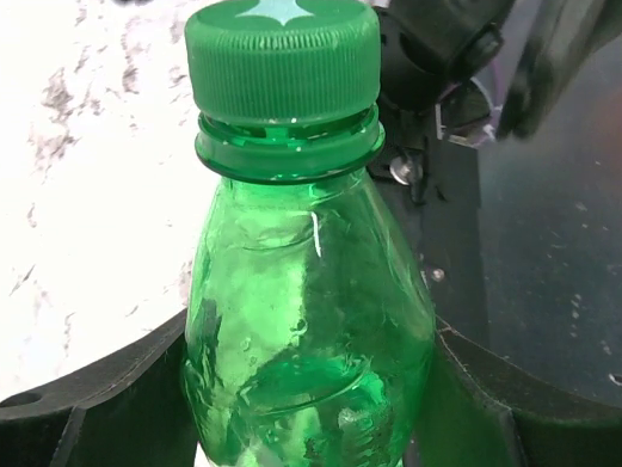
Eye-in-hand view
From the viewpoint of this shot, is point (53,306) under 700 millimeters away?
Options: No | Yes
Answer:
Yes
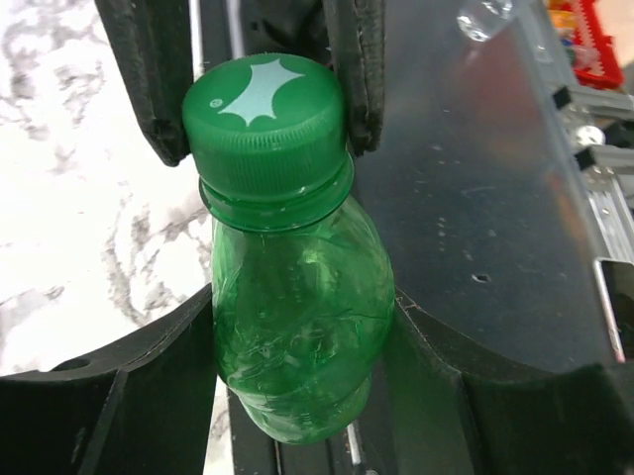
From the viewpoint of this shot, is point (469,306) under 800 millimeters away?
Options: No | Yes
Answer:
Yes
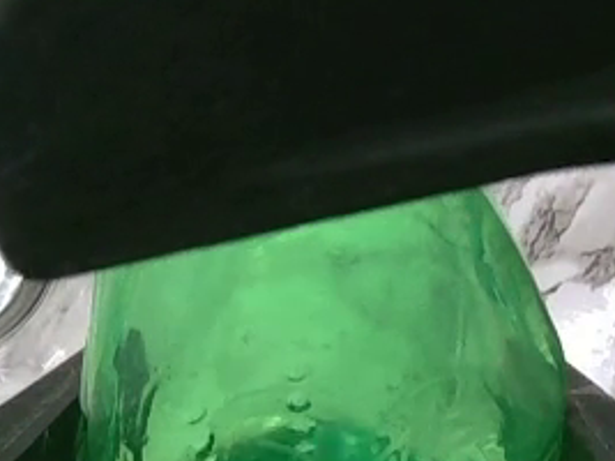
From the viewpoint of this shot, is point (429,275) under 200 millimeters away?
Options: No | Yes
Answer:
Yes
